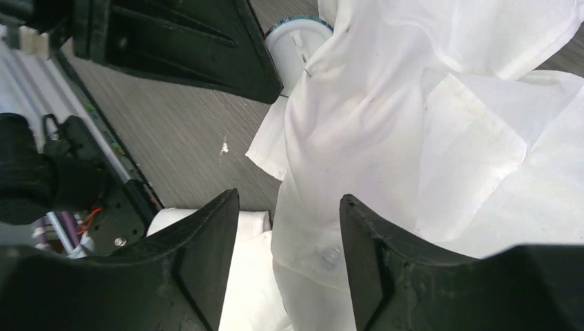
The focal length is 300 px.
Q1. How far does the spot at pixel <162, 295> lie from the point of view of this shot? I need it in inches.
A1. 2.6in

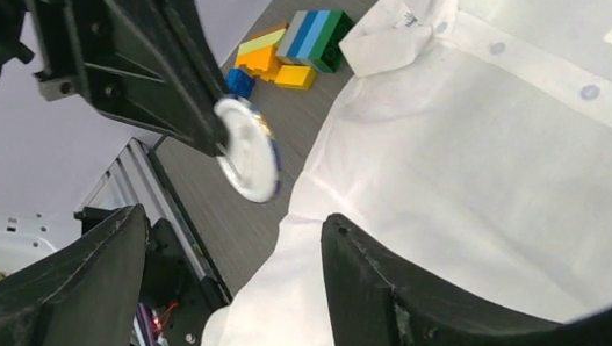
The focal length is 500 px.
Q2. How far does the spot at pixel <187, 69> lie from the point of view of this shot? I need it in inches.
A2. 7.6in

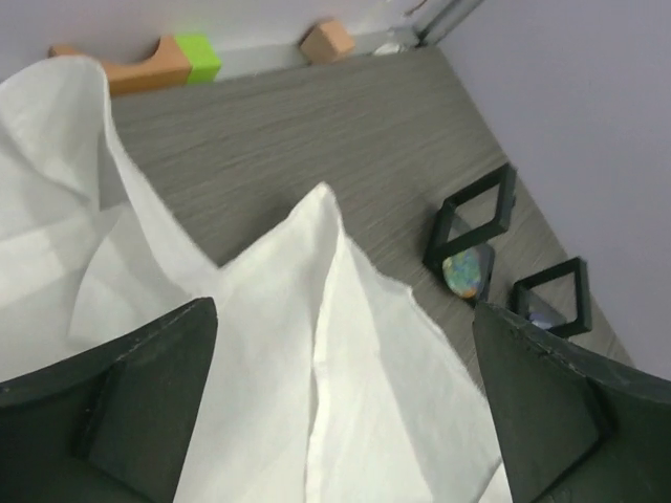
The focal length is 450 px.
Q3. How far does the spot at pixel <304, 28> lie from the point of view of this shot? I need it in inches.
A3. 14.5in

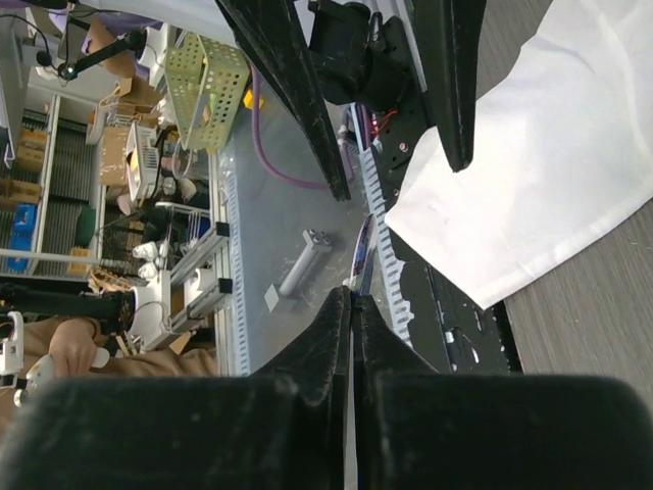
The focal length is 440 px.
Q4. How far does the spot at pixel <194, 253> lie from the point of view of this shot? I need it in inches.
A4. 36.6in

